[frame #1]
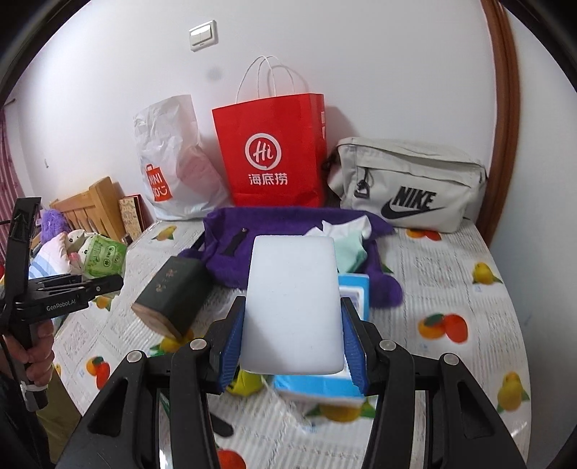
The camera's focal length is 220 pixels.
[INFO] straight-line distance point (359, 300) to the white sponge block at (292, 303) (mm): 159
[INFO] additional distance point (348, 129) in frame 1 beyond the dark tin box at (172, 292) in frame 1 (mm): 209
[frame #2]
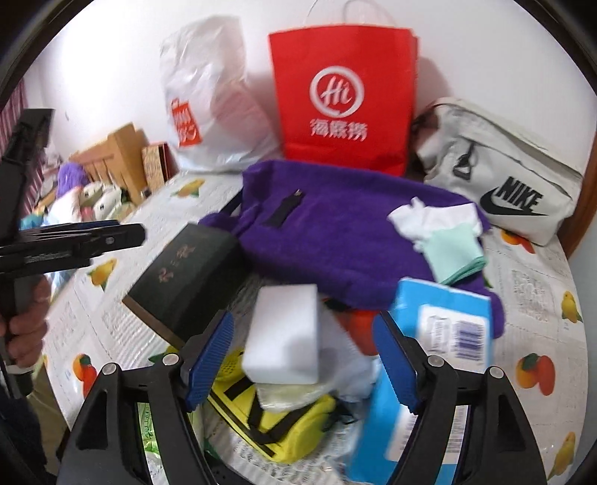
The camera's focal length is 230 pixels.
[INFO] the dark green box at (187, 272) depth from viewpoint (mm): 189
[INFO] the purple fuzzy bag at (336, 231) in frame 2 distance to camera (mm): 294
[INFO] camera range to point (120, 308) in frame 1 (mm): 327
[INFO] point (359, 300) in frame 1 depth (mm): 244
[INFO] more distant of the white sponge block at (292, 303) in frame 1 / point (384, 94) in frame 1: point (384, 94) in frame 1
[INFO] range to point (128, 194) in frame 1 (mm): 799
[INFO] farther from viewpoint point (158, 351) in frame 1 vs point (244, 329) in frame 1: point (158, 351) in frame 1
